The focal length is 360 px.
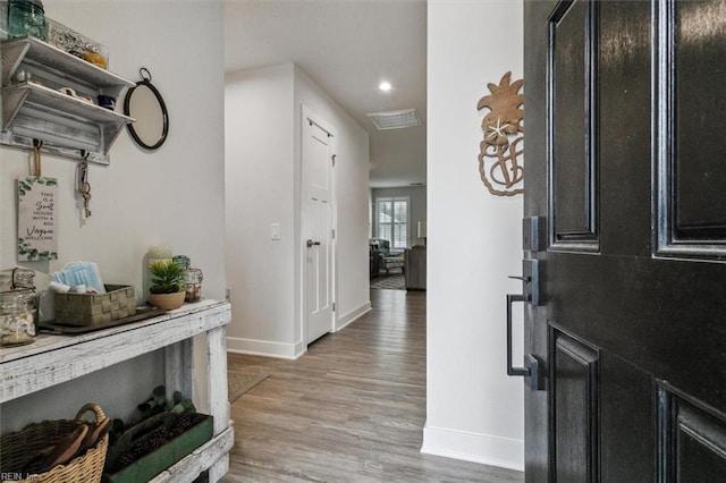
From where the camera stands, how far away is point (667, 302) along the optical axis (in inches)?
15.7

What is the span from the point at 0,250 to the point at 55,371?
1.33ft

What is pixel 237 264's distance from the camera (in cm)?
335

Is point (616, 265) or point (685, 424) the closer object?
point (685, 424)

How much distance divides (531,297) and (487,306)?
953 mm

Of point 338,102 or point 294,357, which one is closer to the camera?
point 294,357

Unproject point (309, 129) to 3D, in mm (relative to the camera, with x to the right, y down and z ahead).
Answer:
(-522, -1083, 3467)

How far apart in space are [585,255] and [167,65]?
179 cm

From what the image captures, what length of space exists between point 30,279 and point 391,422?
1.79 metres

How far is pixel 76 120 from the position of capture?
121cm

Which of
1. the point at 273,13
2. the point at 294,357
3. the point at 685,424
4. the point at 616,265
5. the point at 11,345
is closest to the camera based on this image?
the point at 685,424

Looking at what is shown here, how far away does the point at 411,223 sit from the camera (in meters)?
11.8

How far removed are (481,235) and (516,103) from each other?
605mm

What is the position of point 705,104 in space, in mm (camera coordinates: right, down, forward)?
(353, -141, 369)

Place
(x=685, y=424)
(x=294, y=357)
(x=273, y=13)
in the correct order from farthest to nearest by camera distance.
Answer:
(x=294, y=357)
(x=273, y=13)
(x=685, y=424)

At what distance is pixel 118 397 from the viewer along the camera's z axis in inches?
55.0

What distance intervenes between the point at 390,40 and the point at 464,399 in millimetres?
2558

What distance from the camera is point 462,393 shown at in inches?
68.5

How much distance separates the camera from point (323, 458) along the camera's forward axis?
173 cm

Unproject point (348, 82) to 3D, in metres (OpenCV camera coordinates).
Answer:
(-0.14, -1.59, 3.57)

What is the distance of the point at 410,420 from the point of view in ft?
6.84

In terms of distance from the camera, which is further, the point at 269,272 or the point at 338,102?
the point at 338,102

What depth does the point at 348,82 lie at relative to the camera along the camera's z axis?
3574 millimetres
